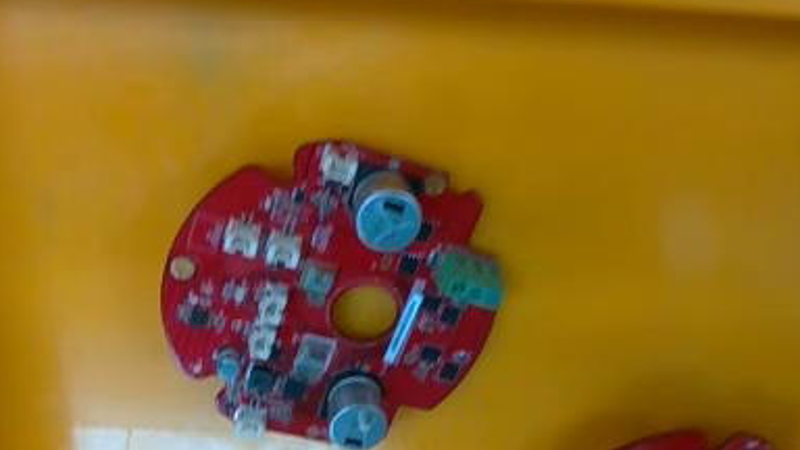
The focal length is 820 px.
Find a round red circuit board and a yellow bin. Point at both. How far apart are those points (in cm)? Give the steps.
Round red circuit board: at (257, 284), depth ≈ 21.9 cm
Yellow bin: at (705, 3), depth ≈ 14.7 cm
Difference across the image ≈ 11.2 cm
Depth difference = 21.9 - 14.7 = 7.2 cm
Distance = √(difference across the image² + depth difference²) = √(11.2² + 7.2²) = 13.3 cm
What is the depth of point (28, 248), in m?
0.226
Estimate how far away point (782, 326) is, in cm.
24.8
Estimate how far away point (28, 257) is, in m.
0.227
